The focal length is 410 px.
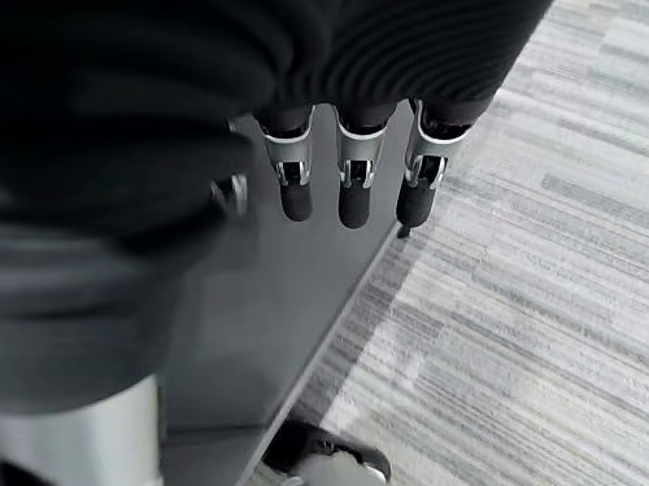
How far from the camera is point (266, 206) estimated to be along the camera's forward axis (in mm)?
196

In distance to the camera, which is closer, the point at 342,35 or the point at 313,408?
the point at 342,35

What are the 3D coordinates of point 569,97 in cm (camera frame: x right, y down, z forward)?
(42.3, -24.9, 73.5)

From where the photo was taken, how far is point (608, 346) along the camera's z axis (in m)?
0.557

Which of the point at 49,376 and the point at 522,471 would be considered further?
the point at 522,471

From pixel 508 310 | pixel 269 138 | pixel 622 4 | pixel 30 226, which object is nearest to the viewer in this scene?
pixel 30 226

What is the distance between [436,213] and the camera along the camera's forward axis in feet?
2.232

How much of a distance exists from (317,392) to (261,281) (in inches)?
16.60

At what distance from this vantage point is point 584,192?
659 millimetres

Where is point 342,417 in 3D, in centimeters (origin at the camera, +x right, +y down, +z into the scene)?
(2.5, 25.3, 56.8)

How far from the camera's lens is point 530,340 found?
1.884 ft

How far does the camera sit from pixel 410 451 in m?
0.536

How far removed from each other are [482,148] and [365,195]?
613 millimetres

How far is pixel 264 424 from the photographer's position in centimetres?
30.8

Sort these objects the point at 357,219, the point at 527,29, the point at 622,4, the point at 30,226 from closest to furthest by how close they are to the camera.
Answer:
the point at 30,226, the point at 527,29, the point at 357,219, the point at 622,4

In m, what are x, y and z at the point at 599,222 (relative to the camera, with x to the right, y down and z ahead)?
(0.421, -0.031, 0.635)

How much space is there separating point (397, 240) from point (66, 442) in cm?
63.3

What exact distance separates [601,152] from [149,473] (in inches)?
31.50

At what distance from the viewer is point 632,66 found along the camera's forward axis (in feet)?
2.442

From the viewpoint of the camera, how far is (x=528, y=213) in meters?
0.656

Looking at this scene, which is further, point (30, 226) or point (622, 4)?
point (622, 4)

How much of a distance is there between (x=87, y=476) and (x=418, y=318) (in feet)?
1.908

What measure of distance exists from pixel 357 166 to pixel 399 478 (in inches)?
20.00
